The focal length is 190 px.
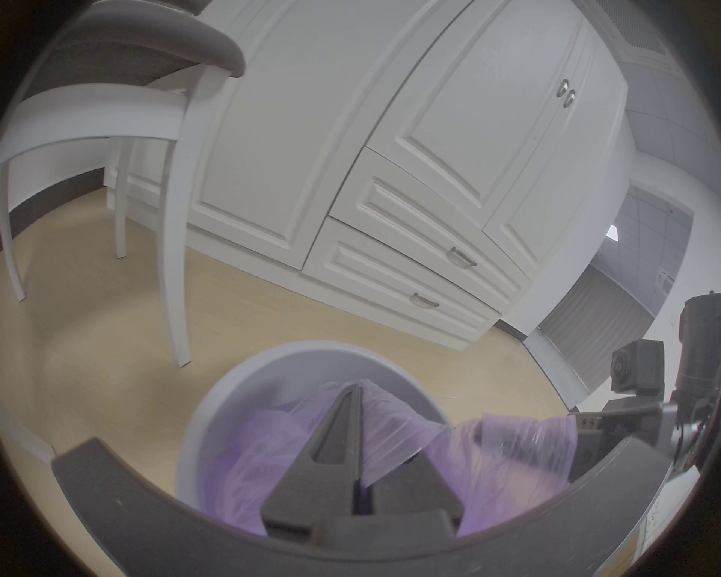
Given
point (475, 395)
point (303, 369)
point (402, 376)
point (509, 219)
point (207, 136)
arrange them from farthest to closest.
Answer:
1. point (475, 395)
2. point (509, 219)
3. point (207, 136)
4. point (402, 376)
5. point (303, 369)

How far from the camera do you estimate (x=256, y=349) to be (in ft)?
1.23

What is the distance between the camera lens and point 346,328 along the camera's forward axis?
22.89 inches

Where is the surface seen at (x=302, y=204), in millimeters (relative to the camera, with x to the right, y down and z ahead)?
(-138, -204, 438)

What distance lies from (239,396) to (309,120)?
1.614 ft

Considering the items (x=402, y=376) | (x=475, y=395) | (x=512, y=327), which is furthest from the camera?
(x=512, y=327)

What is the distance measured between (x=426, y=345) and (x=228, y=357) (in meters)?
0.67

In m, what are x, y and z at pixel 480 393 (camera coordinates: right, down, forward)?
(0.485, 0.418, 0.649)

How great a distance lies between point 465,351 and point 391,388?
2.808 ft

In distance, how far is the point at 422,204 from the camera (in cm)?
45.2

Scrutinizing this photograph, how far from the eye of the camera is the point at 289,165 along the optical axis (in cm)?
38.3

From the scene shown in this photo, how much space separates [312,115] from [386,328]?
658 mm

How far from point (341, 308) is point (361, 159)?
434mm

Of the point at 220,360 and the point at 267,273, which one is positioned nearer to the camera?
the point at 220,360

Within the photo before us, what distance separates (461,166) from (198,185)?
0.67 meters

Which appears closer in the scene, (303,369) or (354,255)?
(303,369)

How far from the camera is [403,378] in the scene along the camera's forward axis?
0.20 metres

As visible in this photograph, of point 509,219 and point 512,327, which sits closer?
point 509,219

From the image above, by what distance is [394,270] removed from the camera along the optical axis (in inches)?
22.13

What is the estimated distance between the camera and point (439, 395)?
53.8 cm

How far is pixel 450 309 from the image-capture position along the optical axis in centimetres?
66.7

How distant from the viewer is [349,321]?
61.8 centimetres

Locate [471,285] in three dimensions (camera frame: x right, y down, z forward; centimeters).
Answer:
(37.6, -1.4, 60.6)
